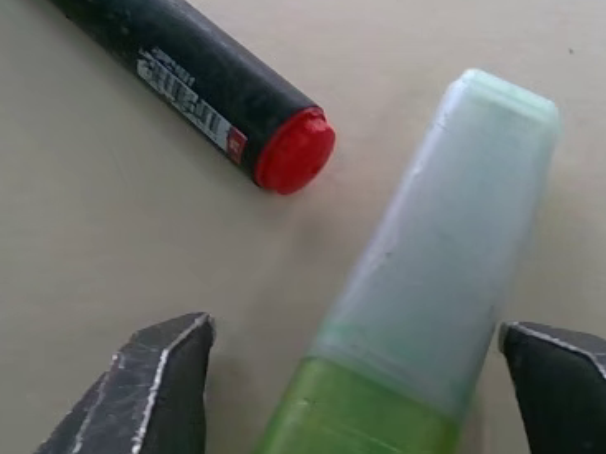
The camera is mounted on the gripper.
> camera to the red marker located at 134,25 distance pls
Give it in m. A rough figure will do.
Estimated at 0.13 m.
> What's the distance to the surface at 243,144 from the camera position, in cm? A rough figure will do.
About 12 cm from the camera.
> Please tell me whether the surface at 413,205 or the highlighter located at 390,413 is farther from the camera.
Probably the surface at 413,205.
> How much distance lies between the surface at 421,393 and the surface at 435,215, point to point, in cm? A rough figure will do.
About 3 cm.
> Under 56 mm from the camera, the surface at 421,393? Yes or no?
no
